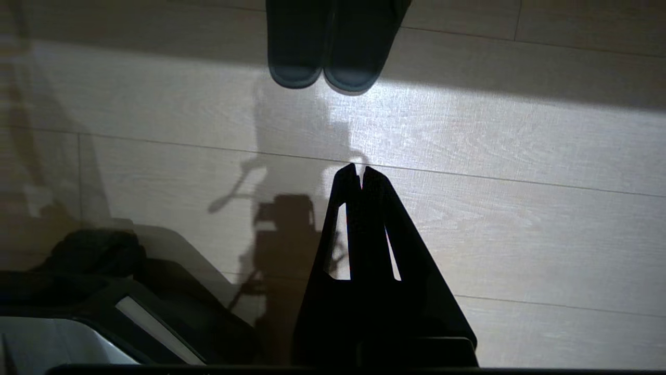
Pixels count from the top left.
The z-distance from the camera to the spot at pixel (323, 126) is 48.7 cm.
The z-distance from the camera to the spot at pixel (587, 314) is 54.5 cm.
The z-distance from the camera to the spot at pixel (495, 257) is 52.4 cm.
The z-distance from the camera to the spot at pixel (515, 241) is 51.9 cm.
